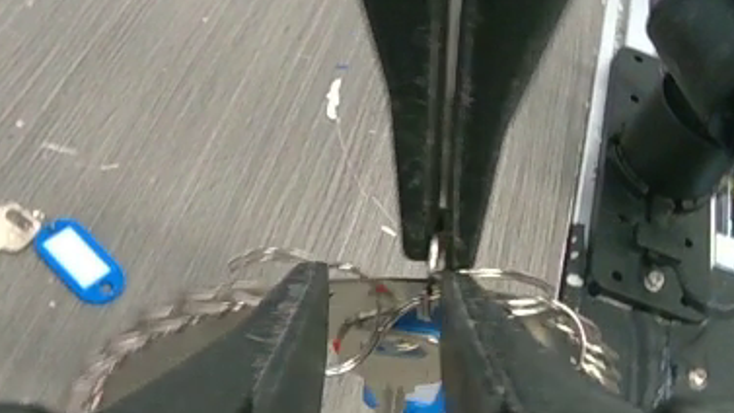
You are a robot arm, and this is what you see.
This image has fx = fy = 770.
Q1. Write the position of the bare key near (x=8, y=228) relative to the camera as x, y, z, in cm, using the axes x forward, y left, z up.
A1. [34.9, 17.6, -1.6]

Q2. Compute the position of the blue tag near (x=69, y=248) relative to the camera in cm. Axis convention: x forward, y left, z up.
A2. [34.9, 14.8, -2.5]

